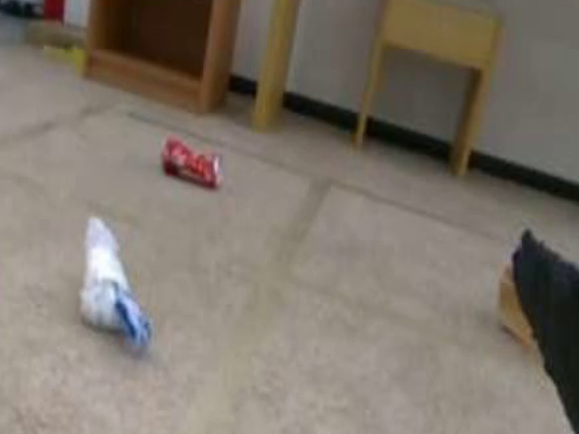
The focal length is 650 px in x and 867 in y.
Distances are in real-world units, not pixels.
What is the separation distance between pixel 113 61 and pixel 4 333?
4.367 feet

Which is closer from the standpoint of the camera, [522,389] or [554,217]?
[522,389]

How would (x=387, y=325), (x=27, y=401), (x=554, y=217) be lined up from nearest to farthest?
1. (x=27, y=401)
2. (x=387, y=325)
3. (x=554, y=217)

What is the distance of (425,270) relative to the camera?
128.7cm

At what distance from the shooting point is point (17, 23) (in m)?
2.543

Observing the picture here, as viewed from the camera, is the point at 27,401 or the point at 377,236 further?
the point at 377,236

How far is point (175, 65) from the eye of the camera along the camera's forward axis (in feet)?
7.033

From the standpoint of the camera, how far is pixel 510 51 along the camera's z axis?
226.2 cm

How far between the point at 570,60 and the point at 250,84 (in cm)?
105.1

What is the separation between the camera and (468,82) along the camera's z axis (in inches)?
87.93

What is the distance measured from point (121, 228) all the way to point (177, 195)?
23.3cm

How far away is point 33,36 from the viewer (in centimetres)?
222.0

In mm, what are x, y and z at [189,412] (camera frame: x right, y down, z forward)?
(-109, 158, 682)

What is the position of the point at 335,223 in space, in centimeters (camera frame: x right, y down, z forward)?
(9.0, 1.2, 138.1)

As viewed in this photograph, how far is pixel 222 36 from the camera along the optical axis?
6.704ft

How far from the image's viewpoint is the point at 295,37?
2.357 m

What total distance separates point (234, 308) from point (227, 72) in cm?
135.8

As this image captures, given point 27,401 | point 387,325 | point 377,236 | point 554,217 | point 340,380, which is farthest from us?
point 554,217

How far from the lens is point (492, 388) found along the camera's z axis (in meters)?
0.935

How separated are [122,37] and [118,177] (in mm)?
941

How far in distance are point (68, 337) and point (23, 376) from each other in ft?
0.306

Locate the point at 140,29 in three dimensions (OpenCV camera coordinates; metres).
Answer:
(-0.505, -0.470, 2.146)
